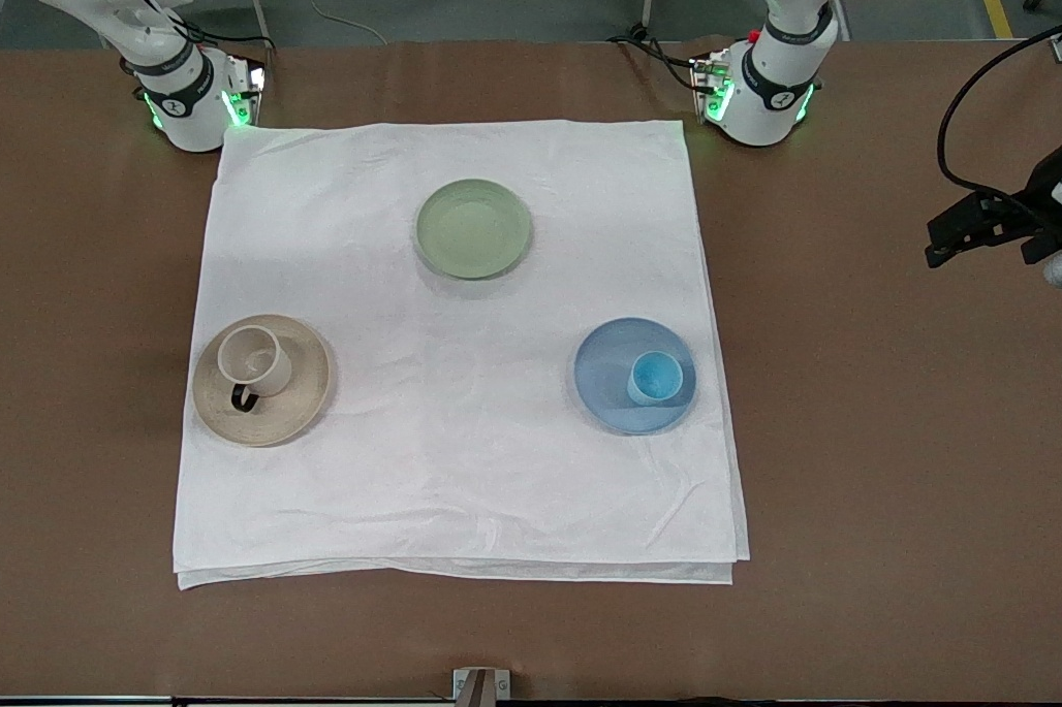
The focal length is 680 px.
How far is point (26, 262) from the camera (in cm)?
121.7
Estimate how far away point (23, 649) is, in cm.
98.9
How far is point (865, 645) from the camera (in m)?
0.972
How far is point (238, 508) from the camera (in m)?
1.047
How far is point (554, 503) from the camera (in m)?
1.044
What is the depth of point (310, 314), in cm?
115.6
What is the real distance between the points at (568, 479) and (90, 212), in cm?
98.8
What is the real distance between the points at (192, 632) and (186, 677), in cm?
6.0
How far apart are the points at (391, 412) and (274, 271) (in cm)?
33.5
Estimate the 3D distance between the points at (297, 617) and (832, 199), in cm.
115.3
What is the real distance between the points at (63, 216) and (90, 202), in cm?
5.3
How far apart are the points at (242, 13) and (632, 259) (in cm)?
201.4
